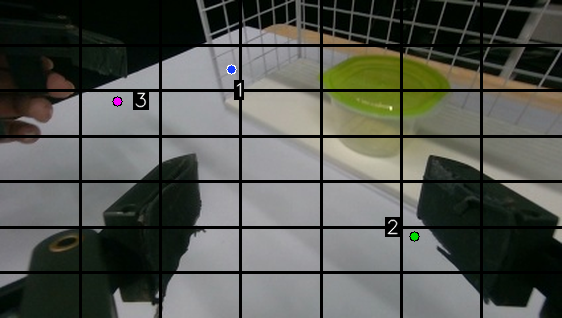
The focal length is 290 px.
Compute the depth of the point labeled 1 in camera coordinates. 464 mm
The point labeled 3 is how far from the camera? 419 mm
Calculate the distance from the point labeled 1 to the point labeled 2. 363 mm
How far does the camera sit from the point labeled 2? 230 mm
